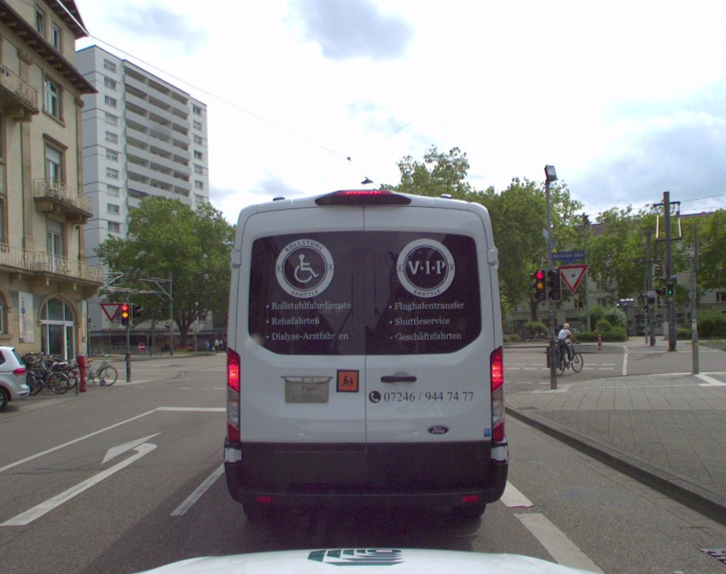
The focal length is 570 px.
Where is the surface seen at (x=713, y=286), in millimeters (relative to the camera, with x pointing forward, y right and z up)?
(81074, 48501, -141)

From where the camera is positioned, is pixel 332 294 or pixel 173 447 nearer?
pixel 332 294

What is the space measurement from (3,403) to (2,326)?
40.7 ft

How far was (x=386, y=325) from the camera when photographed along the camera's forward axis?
388 centimetres

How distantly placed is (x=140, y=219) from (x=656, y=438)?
3159 inches

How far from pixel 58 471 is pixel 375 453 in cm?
519

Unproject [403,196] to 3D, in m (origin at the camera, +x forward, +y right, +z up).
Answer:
(4.09, 0.27, 0.62)

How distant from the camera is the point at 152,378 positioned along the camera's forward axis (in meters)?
24.5

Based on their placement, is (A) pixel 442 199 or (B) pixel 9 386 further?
(B) pixel 9 386

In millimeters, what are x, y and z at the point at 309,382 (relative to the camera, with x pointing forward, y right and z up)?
(3835, -374, -649)

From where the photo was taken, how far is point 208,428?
960cm

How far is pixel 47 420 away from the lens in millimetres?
12083

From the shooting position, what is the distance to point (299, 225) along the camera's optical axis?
400 cm

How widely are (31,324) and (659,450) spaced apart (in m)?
26.4

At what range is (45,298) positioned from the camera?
26.7m

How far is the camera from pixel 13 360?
13470 millimetres

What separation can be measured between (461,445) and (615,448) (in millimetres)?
3907

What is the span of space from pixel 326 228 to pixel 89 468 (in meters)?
5.01

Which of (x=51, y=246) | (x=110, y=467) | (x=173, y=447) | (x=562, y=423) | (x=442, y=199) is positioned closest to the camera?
(x=442, y=199)

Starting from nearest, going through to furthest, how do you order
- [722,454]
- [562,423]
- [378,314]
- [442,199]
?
[378,314] < [442,199] < [722,454] < [562,423]

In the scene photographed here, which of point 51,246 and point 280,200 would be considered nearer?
point 280,200

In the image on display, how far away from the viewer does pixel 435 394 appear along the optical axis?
384 centimetres

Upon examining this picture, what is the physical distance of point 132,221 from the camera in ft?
252
